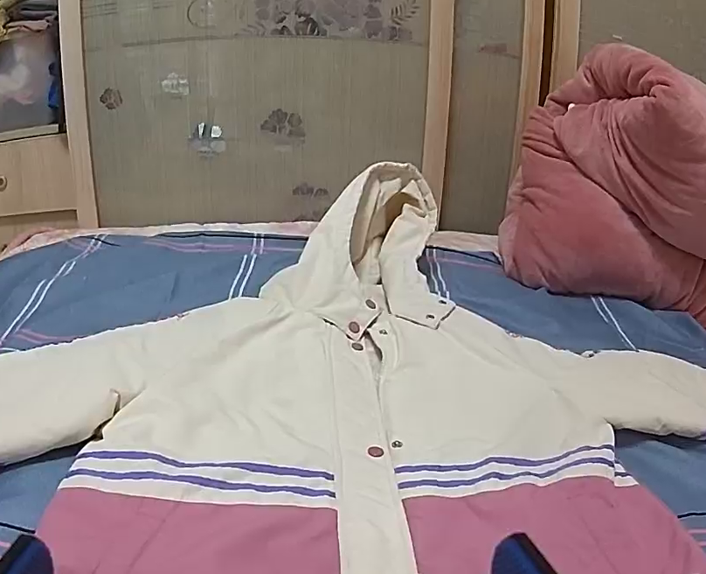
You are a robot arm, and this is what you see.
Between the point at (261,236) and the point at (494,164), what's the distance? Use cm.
59.6 centimetres

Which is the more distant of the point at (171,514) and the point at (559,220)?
the point at (559,220)

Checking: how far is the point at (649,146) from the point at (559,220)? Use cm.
21.9 centimetres

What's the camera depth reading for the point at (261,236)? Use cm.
96.1 centimetres

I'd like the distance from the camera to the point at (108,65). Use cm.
99.8 centimetres

